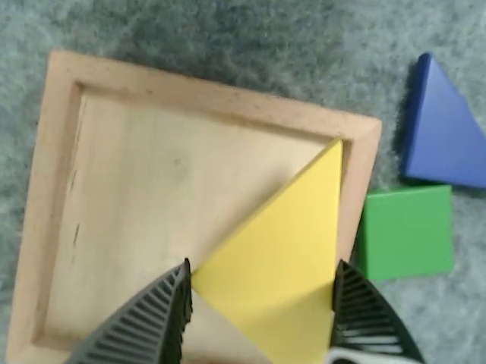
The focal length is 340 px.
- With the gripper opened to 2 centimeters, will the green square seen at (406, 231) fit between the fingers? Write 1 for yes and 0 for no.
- 0
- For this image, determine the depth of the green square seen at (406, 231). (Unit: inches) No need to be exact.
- 6 inches
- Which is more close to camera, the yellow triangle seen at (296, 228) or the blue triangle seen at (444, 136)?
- The yellow triangle
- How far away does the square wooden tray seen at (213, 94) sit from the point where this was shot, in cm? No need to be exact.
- 13 centimeters
